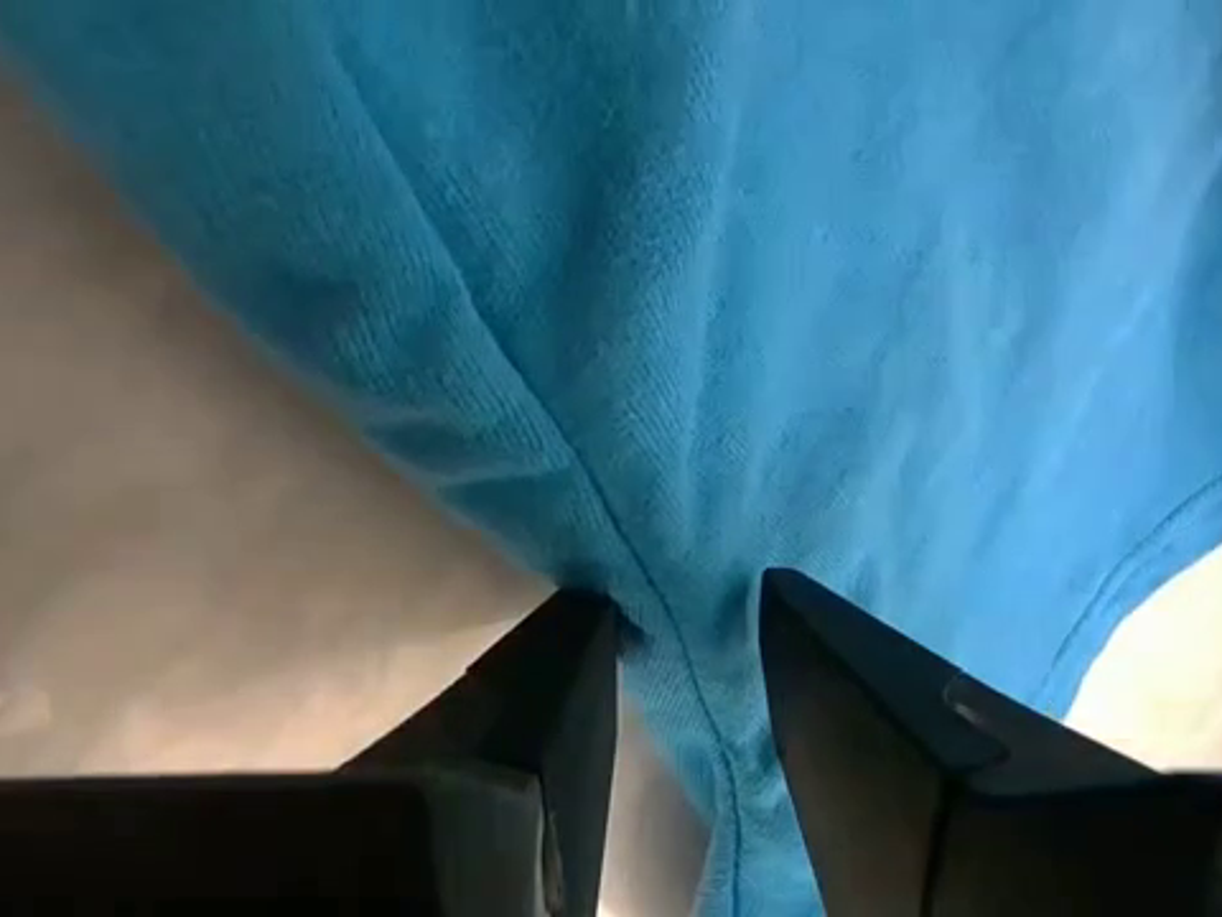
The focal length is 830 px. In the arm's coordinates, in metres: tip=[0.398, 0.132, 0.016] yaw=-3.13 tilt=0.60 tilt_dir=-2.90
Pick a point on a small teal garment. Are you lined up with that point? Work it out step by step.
Small teal garment: at (770, 281)
Where the gripper would land if lowered straight down: (677, 607)
Offset right in the picture: about 0.016 m
Offset up in the picture: about 0.043 m
Picture right, in the arm's axes = (cos(yaw), sin(yaw)) = (cos(-3.13), sin(-3.13)) = (-1.000, -0.012)
Picture up, in the arm's axes = (-sin(yaw), cos(yaw)) = (0.012, -1.000)
Move = offset right * picture right + offset up * picture up = 0.016 * (-1.000, -0.012) + 0.043 * (0.012, -1.000) = (-0.015, -0.043) m
New position = tip + move = (0.398, 0.132) + (-0.015, -0.043) = (0.383, 0.089) m
Length of the move = sqrt((-0.015)^2 + (-0.043)^2) = 0.046 m
Lined up (within 0.02 m)? 0.046 >= 0.02, so no
